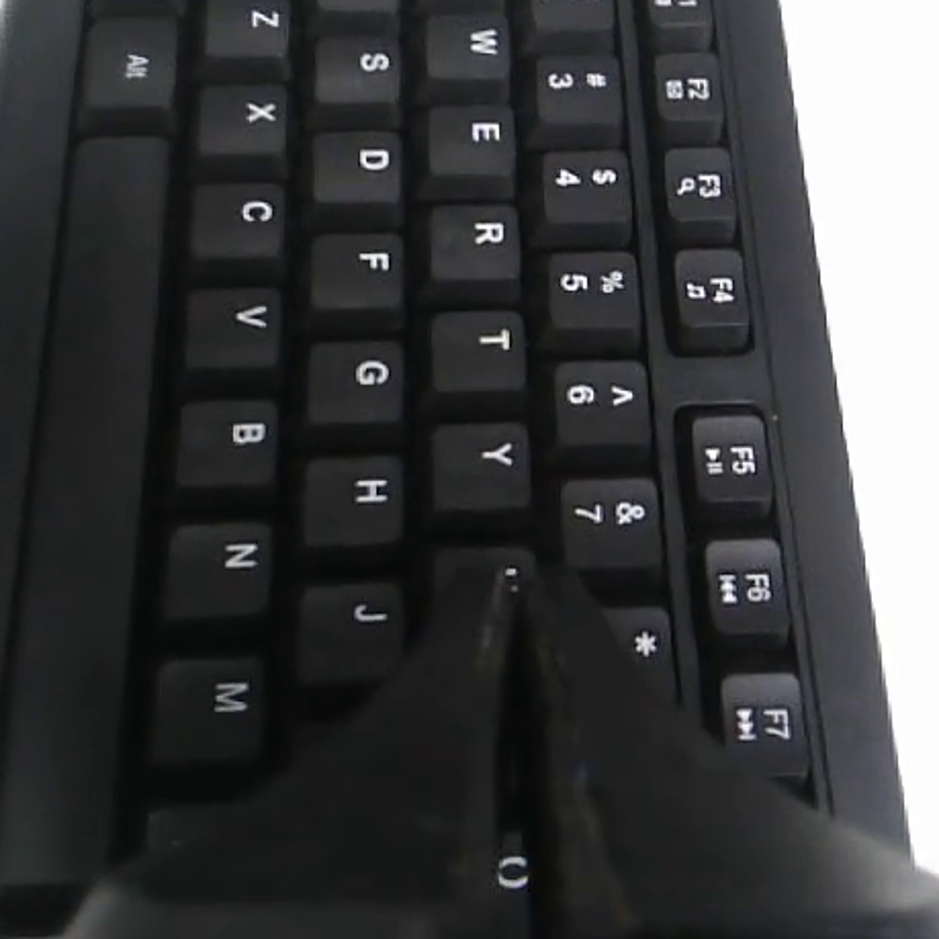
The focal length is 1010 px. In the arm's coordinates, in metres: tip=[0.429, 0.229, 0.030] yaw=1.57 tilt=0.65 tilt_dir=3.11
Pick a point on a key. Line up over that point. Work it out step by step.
Key: at (221, 563)
Going straight down, the gripper lands at: (507, 694)
Offset right in the picture ~ -0.041 m
Offset up in the picture ~ 0.017 m
Picture right, in the arm's axes = (cos(yaw), sin(yaw)) = (cos(1.57), sin(1.57)) = (0.001, 1.000)
Picture up, in the arm's axes = (-sin(yaw), cos(yaw)) = (-1.000, 0.001)
Move = offset right * picture right + offset up * picture up = -0.041 * (0.001, 1.000) + 0.017 * (-1.000, 0.001) = (-0.017, -0.041) m
Target = tip + move = (0.429, 0.229) + (-0.017, -0.041) = (0.412, 0.188) m
Distance to move = sqrt((-0.017)**2 + (-0.041)**2) = 0.044 m
Lined up already (within 0.02 m)? 0.044 >= 0.02, so no
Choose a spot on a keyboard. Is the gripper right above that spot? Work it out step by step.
Keyboard: at (375, 275)
Going straight down, the gripper lands at: (507, 694)
Offset right in the picture ~ -0.022 m
Offset up in the picture ~ 0.064 m
Picture right, in the arm's axes = (cos(yaw), sin(yaw)) = (cos(1.57), sin(1.57)) = (0.001, 1.000)
Picture up, in the arm's axes = (-sin(yaw), cos(yaw)) = (-1.000, 0.001)
Move = offset right * picture right + offset up * picture up = -0.022 * (0.001, 1.000) + 0.064 * (-1.000, 0.001) = (-0.064, -0.022) m
Target = tip + move = (0.429, 0.229) + (-0.064, -0.022) = (0.365, 0.207) m
Distance to move = sqrt((-0.064)**2 + (-0.022)**2) = 0.068 m
Lined up (within 0.02 m)? 0.068 >= 0.02, so no
